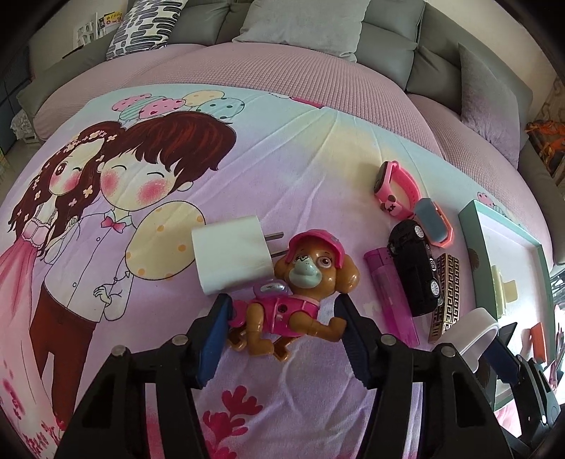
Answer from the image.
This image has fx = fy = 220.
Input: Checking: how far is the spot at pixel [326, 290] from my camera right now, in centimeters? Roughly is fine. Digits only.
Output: 11
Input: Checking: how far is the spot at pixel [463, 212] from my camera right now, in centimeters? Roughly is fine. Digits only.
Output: 19
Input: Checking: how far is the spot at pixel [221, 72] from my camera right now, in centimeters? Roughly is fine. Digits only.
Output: 31
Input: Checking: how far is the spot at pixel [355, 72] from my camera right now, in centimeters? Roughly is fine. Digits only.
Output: 41
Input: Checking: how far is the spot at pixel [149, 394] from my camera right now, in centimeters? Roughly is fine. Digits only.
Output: 9
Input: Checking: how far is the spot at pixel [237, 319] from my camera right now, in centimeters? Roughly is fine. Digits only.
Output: 10
